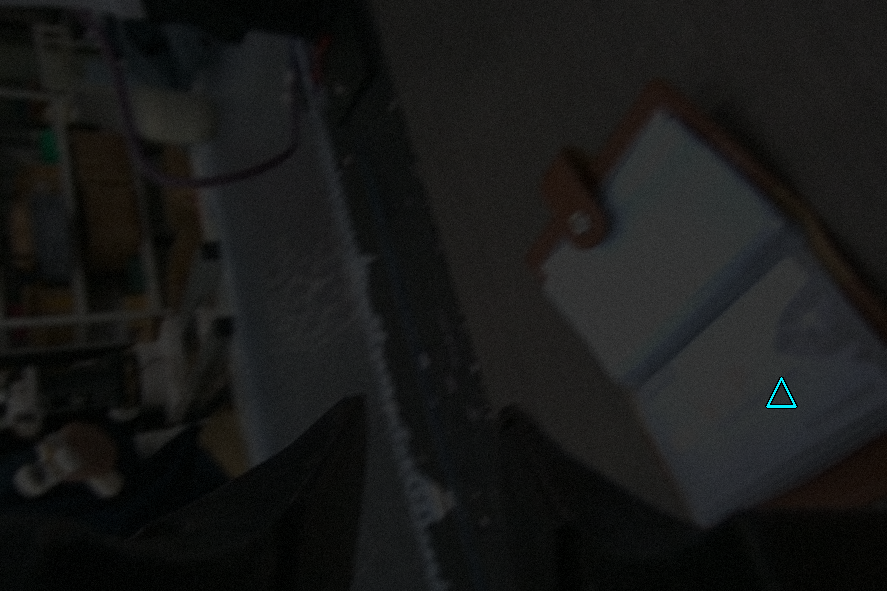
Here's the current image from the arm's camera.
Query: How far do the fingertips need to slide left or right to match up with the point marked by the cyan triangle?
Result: Right by 4.5 inches
